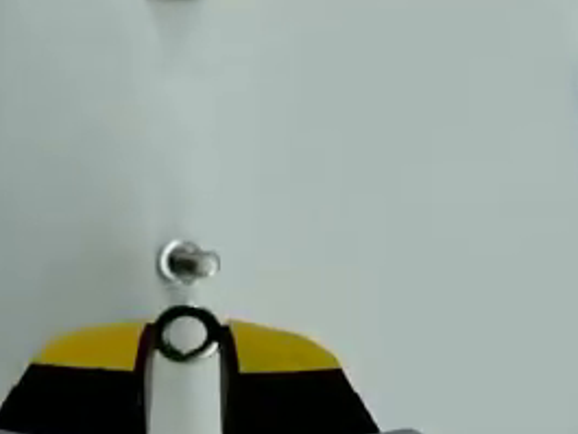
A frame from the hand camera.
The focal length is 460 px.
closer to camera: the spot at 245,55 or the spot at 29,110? the spot at 29,110
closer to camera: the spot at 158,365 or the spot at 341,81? the spot at 158,365
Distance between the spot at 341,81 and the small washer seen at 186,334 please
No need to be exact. about 0.15 m
